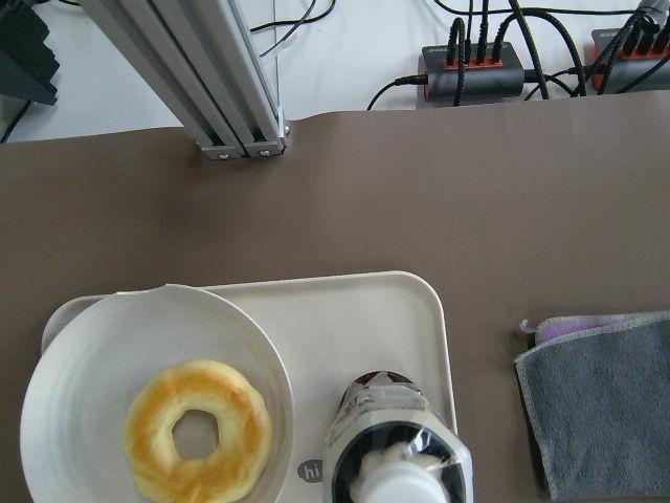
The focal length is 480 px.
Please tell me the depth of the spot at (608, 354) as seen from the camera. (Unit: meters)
0.352 meters
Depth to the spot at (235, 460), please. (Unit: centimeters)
33.2 centimeters
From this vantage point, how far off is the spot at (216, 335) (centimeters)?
36.6 centimeters
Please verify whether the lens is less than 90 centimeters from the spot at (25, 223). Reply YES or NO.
YES
